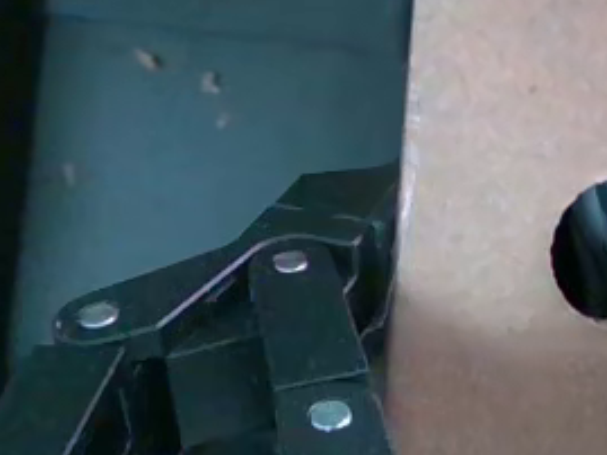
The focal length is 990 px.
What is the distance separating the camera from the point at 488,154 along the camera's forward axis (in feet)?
0.410

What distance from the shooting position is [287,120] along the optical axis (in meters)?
0.450

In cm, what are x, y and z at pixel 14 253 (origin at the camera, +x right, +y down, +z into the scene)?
(-12.2, 0.9, 46.8)

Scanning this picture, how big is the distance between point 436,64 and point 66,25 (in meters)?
0.353

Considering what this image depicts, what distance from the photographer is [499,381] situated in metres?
0.129

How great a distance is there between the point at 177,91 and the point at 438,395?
0.339 m

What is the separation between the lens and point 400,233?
0.129m

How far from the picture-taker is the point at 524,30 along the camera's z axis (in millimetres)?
122

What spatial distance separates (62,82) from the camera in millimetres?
454

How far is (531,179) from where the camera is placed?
125mm

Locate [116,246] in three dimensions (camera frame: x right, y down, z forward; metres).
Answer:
(-0.079, 0.007, 0.462)

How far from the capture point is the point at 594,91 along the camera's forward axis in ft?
0.401

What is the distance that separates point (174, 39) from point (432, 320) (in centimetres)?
34.0

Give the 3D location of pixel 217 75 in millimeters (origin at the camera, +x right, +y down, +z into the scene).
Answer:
(-36, -68, 448)

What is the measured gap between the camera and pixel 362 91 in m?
0.445
